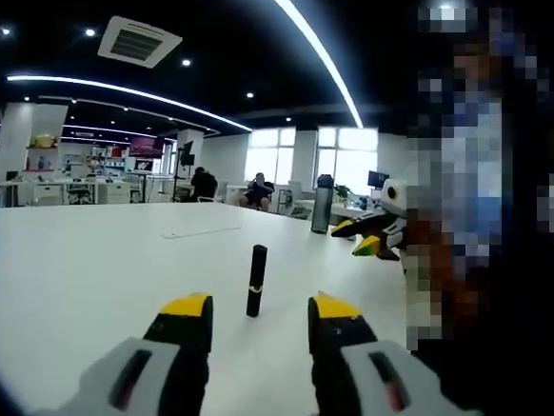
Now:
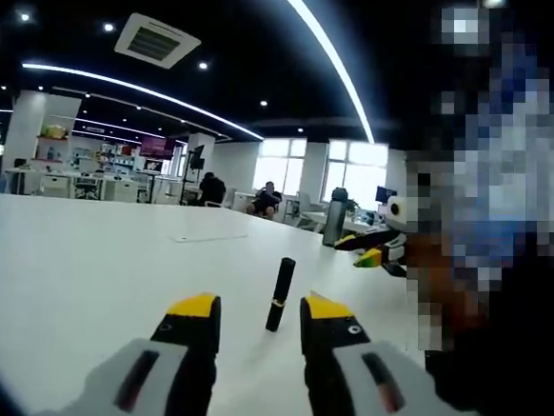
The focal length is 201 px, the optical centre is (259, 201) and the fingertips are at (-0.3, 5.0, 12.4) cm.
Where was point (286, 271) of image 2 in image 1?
[260, 259]
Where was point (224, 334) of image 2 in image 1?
[215, 332]
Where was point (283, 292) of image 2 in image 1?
[260, 279]
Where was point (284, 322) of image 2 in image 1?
[264, 307]
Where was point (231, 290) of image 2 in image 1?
[223, 282]
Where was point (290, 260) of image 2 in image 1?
[262, 247]
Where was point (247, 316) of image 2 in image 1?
[238, 307]
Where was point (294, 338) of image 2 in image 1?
[282, 328]
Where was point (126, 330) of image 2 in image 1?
[119, 328]
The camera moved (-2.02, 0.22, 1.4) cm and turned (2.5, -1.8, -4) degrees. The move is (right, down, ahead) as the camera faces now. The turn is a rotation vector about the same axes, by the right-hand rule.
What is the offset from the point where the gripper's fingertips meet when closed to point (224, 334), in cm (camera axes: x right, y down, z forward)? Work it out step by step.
Same point in image 1: (215, 332)
Lens distortion: too large to triangulate
Depth by eye ~ 20.0 cm
Right of the camera ~ -4.2 cm
Down from the camera ~ 15.9 cm
From the fingertips = (right, down, depth) - fingertips = (-4.2, 15.9, 20.0) - (-0.3, 5.0, 12.4) = (-3.9, 10.9, 7.6) cm
Between the fingers? no
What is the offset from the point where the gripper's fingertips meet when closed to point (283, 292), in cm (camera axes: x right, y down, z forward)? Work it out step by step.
Same point in image 1: (260, 279)
Lens distortion: too large to triangulate
Depth by eye ~ 21.5 cm
Right of the camera ~ 2.7 cm
Down from the camera ~ 10.6 cm
From the fingertips = (right, down, depth) - fingertips = (2.7, 10.6, 21.5) - (-0.3, 5.0, 12.4) = (3.0, 5.6, 9.1) cm
Between the fingers? no
